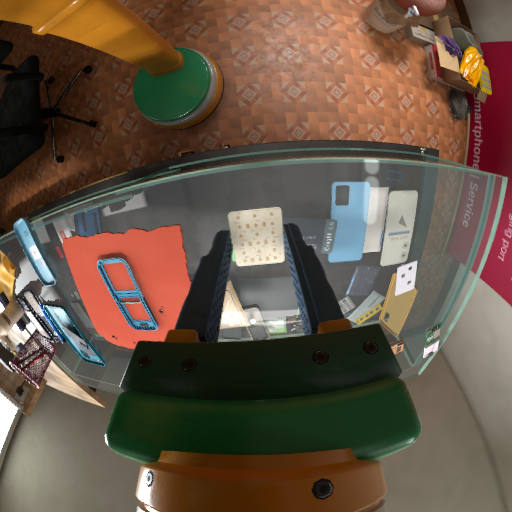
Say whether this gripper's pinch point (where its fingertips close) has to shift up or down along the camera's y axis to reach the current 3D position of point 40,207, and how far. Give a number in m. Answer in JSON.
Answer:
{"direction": "up", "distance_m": 0.102}

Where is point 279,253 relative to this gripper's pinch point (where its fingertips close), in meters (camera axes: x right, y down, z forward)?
(0.017, 0.013, 0.006)

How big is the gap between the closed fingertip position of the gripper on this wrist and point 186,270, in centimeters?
9.0

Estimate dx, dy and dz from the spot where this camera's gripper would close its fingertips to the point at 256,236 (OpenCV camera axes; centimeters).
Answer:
(-0.1, 0.0, -0.2)

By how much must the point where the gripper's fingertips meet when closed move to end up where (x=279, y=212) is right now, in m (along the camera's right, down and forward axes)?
(0.016, -0.017, -0.011)

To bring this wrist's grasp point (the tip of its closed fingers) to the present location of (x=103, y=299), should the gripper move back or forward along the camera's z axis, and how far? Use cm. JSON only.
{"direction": "forward", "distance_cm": 7.2}

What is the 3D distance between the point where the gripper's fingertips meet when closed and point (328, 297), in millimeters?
91

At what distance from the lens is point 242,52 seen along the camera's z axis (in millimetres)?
737

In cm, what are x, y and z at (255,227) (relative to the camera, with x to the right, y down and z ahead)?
(0.0, -2.1, 16.2)

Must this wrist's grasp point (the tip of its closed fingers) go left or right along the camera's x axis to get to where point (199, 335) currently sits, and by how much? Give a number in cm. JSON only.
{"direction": "left", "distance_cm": 2.3}

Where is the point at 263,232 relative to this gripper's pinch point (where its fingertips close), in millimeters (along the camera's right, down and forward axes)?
(5, -3, -3)

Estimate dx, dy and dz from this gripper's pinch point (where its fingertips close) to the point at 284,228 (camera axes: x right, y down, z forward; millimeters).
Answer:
(19, -5, -13)

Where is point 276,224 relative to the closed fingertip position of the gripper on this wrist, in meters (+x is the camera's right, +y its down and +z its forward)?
(0.014, -0.008, -0.006)

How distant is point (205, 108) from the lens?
0.787 metres

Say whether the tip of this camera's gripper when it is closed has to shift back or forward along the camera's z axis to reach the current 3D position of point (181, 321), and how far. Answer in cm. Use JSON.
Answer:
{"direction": "back", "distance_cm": 8.2}

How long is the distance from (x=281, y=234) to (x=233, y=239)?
0.037 metres

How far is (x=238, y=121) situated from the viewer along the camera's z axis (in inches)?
36.55

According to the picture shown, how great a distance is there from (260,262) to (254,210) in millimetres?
44

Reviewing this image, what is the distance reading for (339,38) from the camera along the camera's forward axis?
665mm

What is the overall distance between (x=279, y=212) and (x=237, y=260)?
52 millimetres
